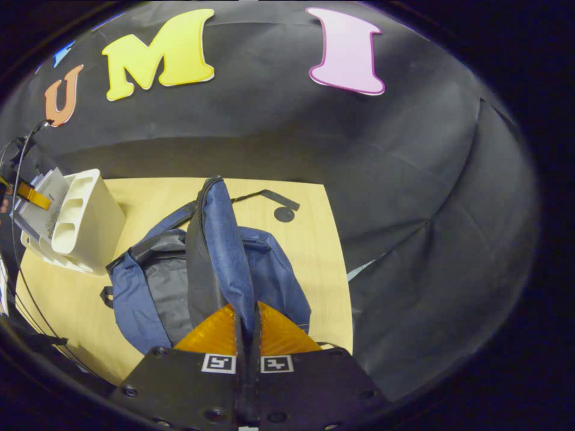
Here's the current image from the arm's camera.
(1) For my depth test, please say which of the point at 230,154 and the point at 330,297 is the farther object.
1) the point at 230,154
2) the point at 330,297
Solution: 1
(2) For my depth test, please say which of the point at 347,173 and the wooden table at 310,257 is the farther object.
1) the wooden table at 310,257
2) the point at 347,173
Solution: 2
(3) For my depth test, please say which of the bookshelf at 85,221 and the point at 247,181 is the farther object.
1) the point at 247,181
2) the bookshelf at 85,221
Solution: 1
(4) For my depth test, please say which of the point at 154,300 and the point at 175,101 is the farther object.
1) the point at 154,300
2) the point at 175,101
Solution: 2
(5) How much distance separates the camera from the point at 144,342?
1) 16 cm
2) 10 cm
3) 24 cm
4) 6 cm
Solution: 3
